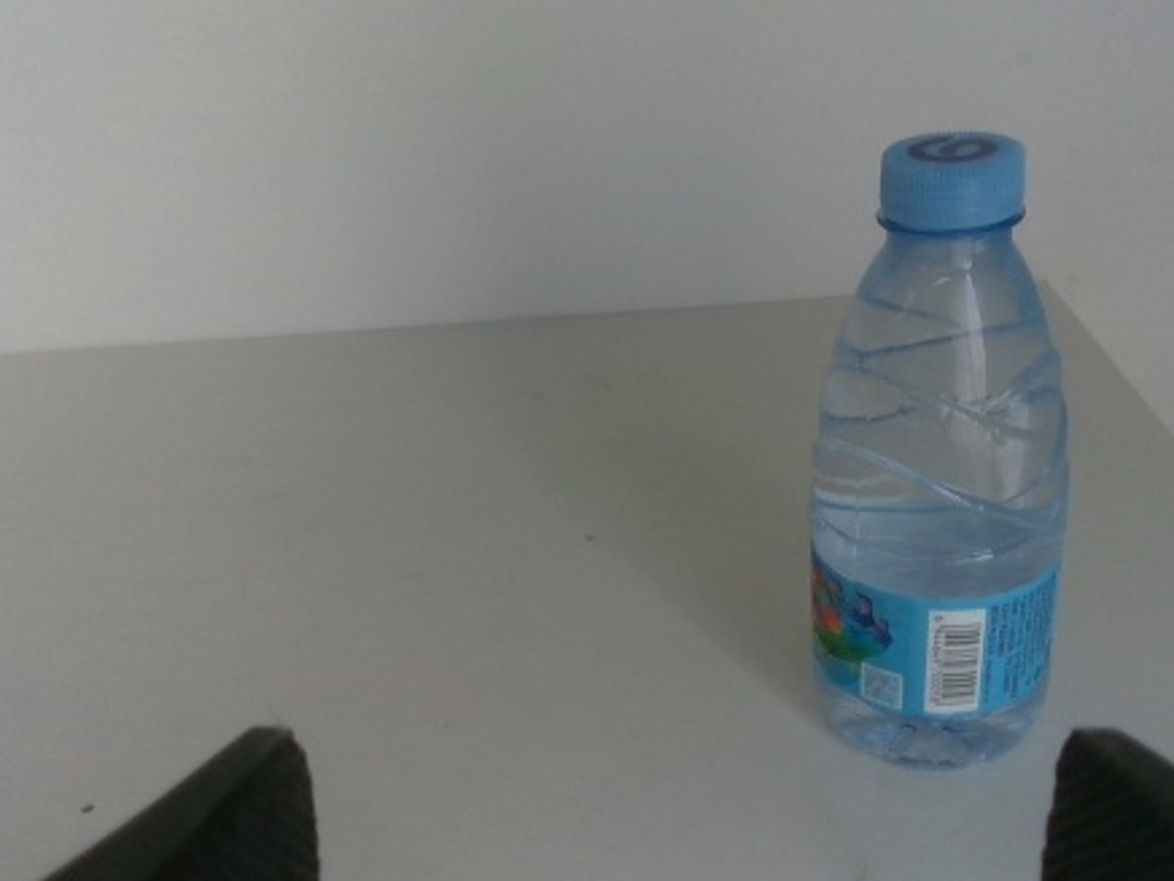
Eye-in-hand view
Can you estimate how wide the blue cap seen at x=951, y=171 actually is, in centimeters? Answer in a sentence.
The real width of the blue cap seen at x=951, y=171 is roughly 3.0 centimeters.
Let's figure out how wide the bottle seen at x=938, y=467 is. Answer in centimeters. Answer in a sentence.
The breadth of the bottle seen at x=938, y=467 is about 6.2 centimeters.
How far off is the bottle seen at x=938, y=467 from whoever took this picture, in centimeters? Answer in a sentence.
The camera sees the bottle seen at x=938, y=467 at a depth of 29.9 centimeters.
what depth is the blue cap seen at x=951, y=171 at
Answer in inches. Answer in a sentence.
The estimated depth of the blue cap seen at x=951, y=171 from the camera is 10.5 inches.
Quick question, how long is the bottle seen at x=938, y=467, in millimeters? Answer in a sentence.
Tip to tip, the bottle seen at x=938, y=467 measures about 169 millimeters.
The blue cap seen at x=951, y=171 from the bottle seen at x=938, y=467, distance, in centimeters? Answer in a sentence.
As the crow flies, the blue cap seen at x=951, y=171 to the bottle seen at x=938, y=467 is 7.2 centimeters.
